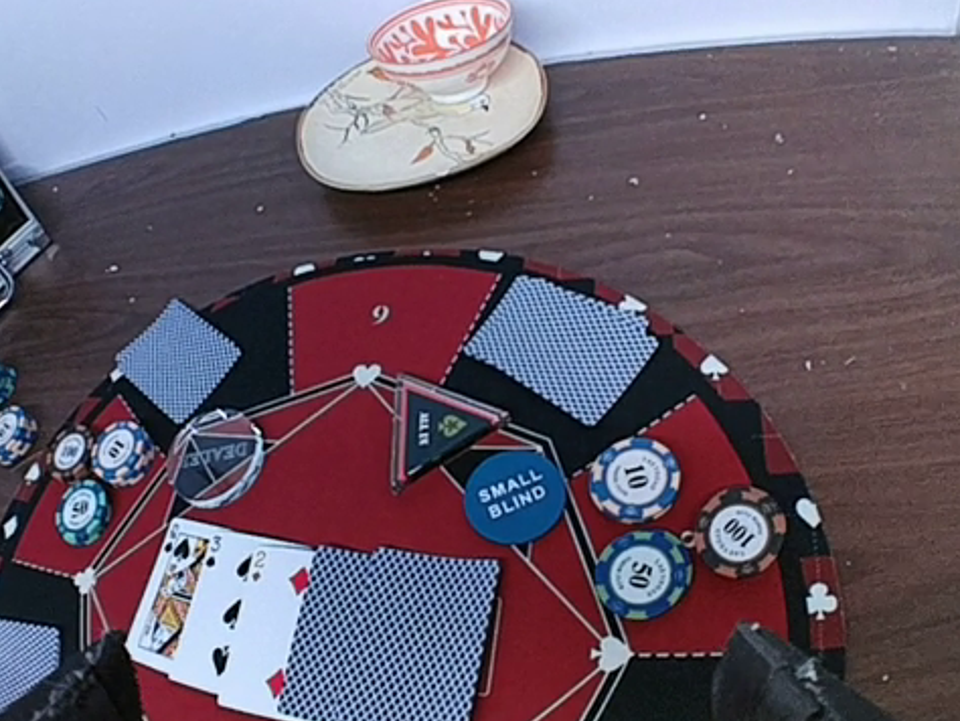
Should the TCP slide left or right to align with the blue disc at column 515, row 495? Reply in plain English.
The lateral correction needed for the blue disc at column 515, row 495 is to the right.
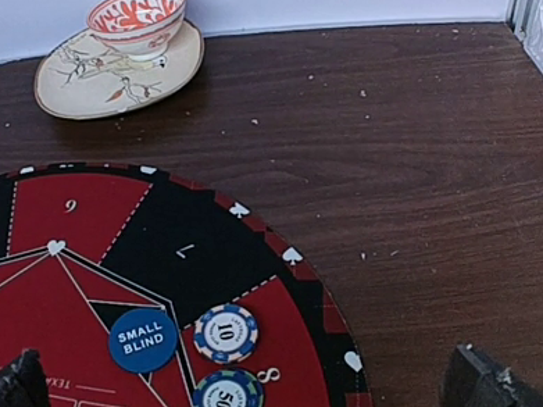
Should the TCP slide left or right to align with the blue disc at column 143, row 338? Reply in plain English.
The lateral correction needed for the blue disc at column 143, row 338 is to the left.
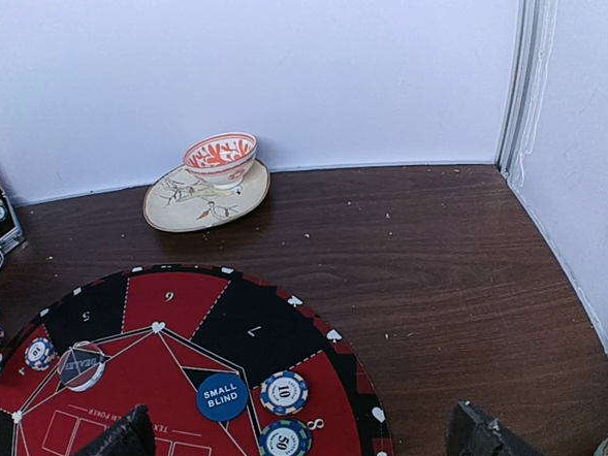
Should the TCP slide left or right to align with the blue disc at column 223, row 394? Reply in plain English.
The lateral correction needed for the blue disc at column 223, row 394 is to the left.
